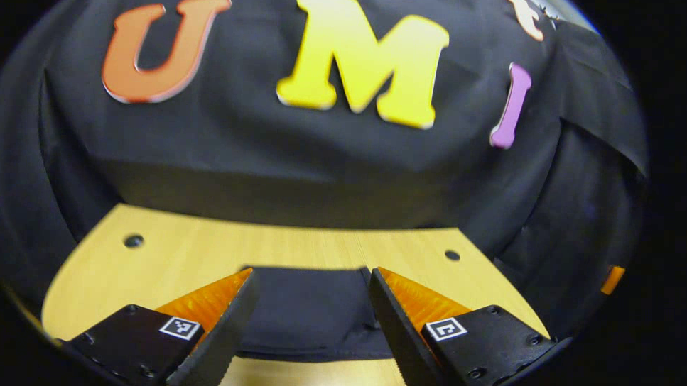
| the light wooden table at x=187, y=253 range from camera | 406mm |
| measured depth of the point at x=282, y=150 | 433mm |
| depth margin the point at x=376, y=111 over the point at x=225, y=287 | 316mm |
